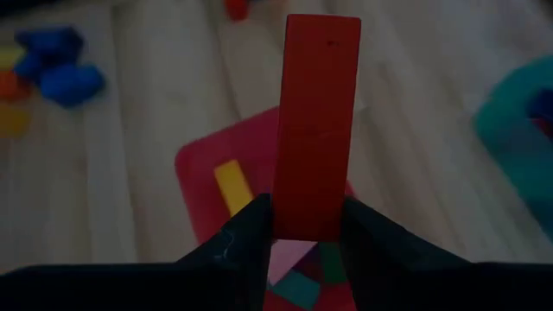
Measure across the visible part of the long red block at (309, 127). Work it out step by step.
Actual size ≈ 2.3 cm
Opposite edges: (279, 125), (350, 130)
Size in the image = √((350 - 279)² + (130 - 125)²) = 71 px
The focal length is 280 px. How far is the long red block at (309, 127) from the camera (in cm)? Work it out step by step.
Distance from the camera = focal length × actual size / size in the image = 280 × 2.3 / 71 = 9.1 cm
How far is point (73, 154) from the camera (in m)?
0.323
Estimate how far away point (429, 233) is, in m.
0.260
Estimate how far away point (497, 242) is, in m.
0.252
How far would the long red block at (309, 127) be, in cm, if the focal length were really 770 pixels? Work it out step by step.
Distance from the camera = focal length × actual size / size in the image = 770 × 2.3 / 71 = 24.9 cm
